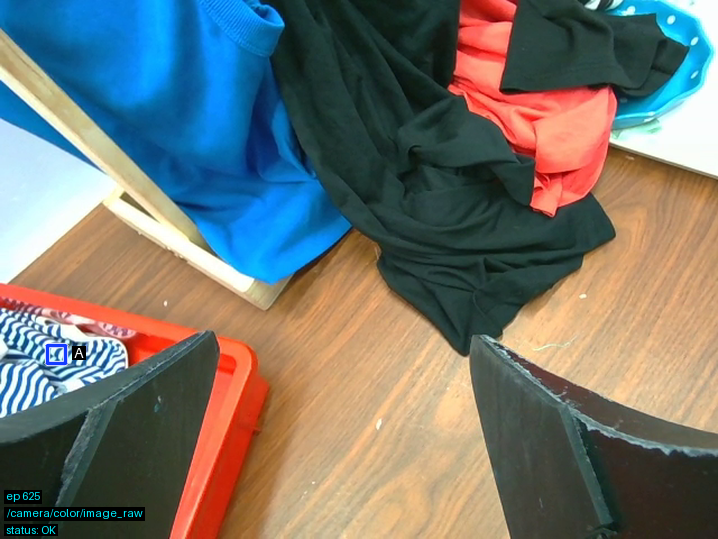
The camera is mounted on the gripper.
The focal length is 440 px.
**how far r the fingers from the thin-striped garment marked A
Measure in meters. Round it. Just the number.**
0.42

